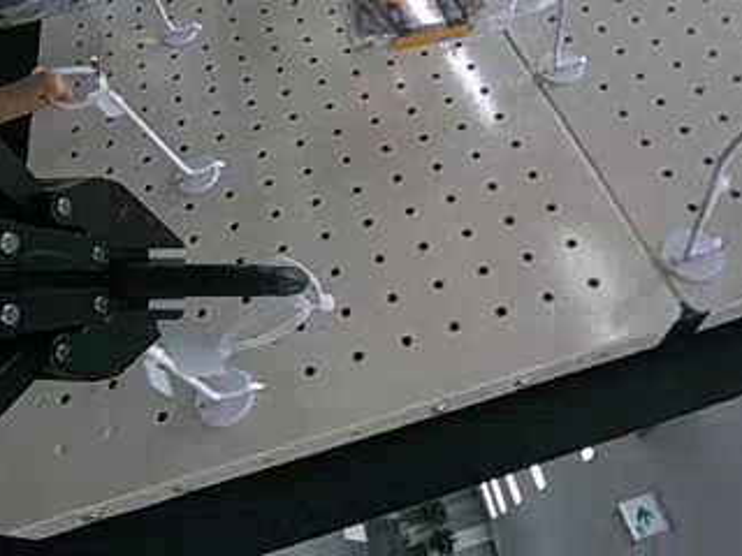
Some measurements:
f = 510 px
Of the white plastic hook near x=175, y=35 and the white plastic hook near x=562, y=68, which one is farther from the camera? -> The white plastic hook near x=175, y=35 sits farther back.
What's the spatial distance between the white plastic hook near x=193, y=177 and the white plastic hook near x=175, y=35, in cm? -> I'd say 17.8 centimetres.
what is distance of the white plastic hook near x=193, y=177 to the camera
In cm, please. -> 36.7 centimetres from the camera.
